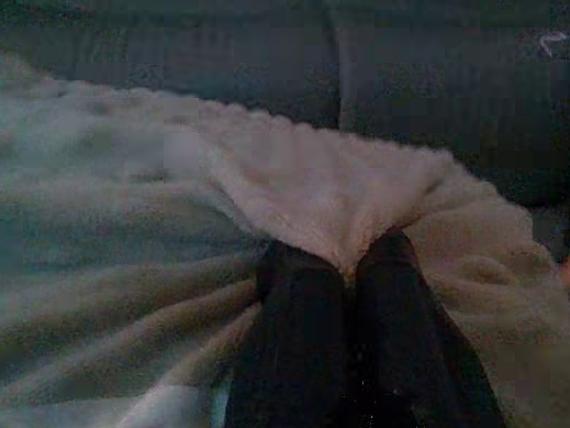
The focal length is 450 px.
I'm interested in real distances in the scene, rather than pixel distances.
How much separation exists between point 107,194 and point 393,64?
63.7cm

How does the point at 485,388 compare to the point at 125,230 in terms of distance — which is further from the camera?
the point at 125,230

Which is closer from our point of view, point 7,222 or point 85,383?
point 85,383

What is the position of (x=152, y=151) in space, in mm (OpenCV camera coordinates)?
(-38, -18, 128)

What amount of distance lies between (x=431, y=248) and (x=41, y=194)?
0.098 metres

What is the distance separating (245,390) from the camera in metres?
0.060

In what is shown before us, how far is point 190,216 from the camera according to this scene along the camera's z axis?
109 mm

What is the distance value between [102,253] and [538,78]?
0.767 metres

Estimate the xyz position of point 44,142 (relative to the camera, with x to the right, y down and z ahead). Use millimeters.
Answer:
(-72, -22, 136)

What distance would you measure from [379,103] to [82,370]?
0.655m

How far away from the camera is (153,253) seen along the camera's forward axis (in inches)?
4.37

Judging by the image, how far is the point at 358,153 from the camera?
144 millimetres

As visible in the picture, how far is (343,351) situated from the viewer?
6.2cm

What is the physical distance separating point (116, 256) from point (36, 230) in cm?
2.0

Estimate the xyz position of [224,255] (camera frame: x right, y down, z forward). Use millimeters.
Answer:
(-14, 10, 106)

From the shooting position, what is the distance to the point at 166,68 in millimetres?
652

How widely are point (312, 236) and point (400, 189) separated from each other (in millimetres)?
40

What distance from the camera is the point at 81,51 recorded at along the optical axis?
65.7 centimetres

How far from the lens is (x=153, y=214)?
0.109 meters

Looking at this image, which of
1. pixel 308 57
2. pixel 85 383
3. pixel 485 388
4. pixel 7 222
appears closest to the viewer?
pixel 485 388

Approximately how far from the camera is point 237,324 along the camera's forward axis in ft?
0.299

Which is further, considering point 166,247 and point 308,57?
point 308,57

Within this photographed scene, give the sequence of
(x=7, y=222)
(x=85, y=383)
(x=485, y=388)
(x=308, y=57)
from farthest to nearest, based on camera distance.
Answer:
(x=308, y=57)
(x=7, y=222)
(x=85, y=383)
(x=485, y=388)
